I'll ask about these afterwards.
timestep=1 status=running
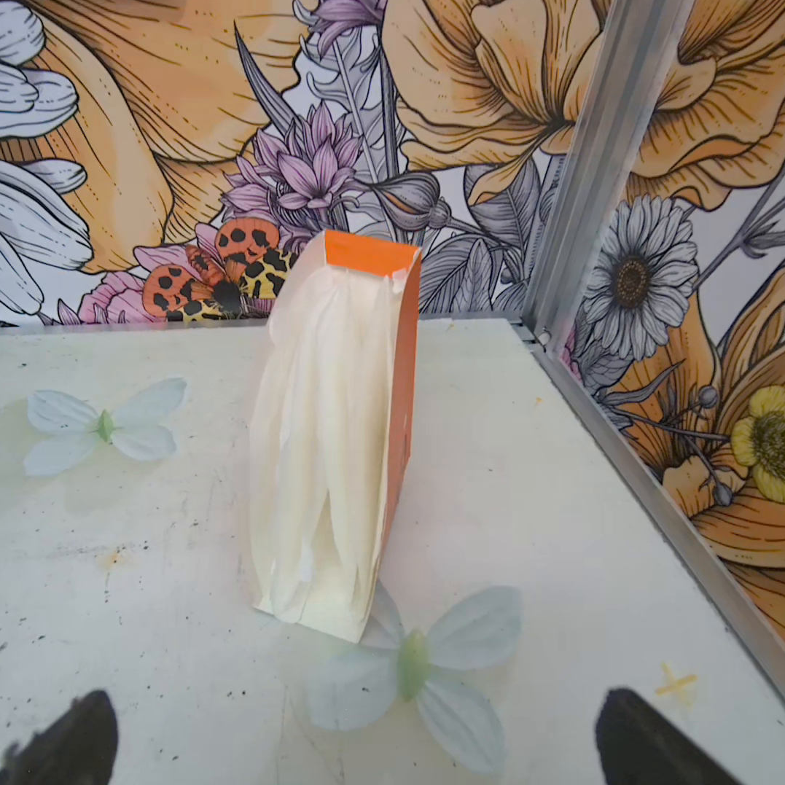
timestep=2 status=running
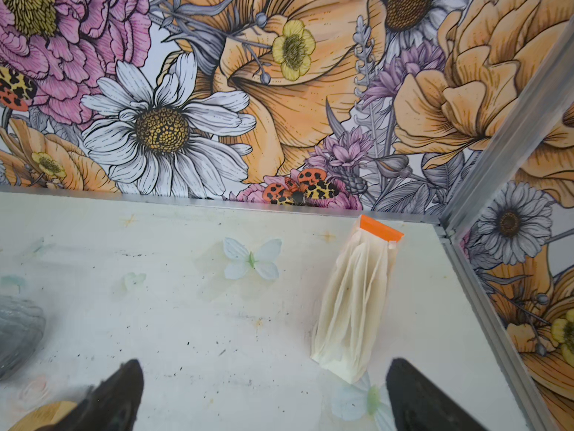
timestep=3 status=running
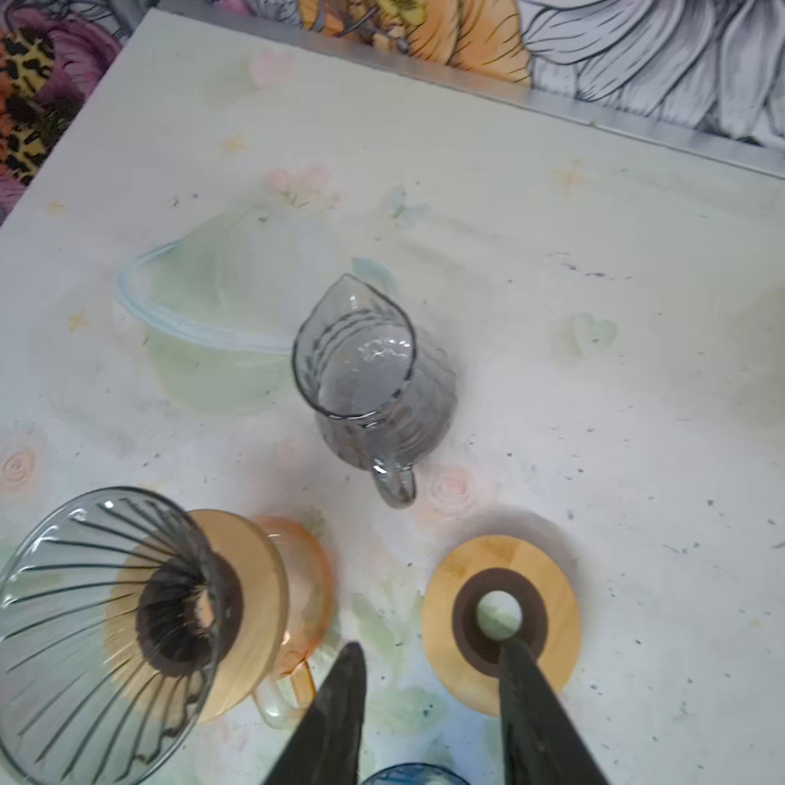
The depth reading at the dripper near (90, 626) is 217 mm.
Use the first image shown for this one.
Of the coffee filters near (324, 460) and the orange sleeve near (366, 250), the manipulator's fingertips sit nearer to the coffee filters.
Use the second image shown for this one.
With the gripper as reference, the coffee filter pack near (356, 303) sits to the right.
